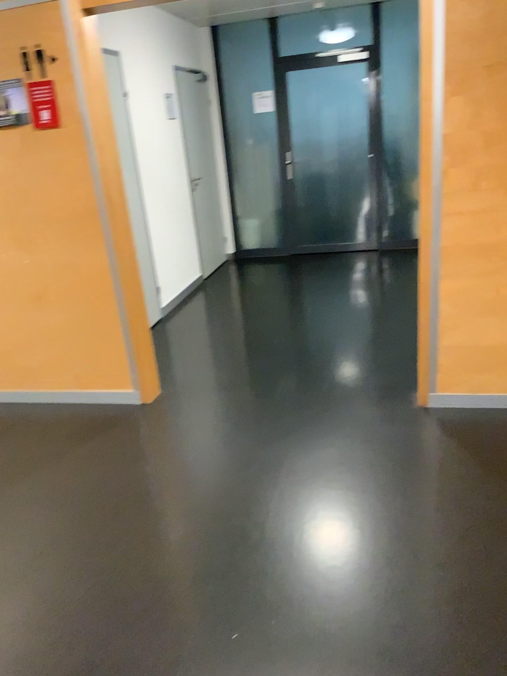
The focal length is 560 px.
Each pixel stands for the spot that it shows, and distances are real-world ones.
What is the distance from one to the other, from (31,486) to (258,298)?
111 inches

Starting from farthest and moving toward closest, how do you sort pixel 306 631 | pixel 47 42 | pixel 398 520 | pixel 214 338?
1. pixel 214 338
2. pixel 47 42
3. pixel 398 520
4. pixel 306 631

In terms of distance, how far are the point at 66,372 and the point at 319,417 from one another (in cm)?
153

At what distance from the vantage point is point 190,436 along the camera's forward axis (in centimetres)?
282

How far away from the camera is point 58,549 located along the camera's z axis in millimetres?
2100

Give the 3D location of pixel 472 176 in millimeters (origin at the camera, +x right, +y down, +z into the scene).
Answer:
(966, -674, 2465)

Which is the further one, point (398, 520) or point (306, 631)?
point (398, 520)

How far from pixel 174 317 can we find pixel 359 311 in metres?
1.48

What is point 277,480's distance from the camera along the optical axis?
93.6 inches

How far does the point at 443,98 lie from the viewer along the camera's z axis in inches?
93.5

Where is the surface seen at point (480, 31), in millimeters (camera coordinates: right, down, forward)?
(927, -1214, 2283)

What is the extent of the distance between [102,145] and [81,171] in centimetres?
18

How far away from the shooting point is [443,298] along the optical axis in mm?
2656

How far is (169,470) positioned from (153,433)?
390mm

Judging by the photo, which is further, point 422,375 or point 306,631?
point 422,375

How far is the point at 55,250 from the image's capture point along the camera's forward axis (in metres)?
3.06

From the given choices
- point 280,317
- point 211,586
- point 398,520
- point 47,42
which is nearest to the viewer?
point 211,586

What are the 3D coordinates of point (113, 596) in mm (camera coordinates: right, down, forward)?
(-457, 877, 1851)

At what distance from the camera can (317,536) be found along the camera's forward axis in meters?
2.03

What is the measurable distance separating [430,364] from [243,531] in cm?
129

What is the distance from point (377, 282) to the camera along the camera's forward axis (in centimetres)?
499

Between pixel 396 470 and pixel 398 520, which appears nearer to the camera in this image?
pixel 398 520

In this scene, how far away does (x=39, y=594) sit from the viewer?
1.90 m
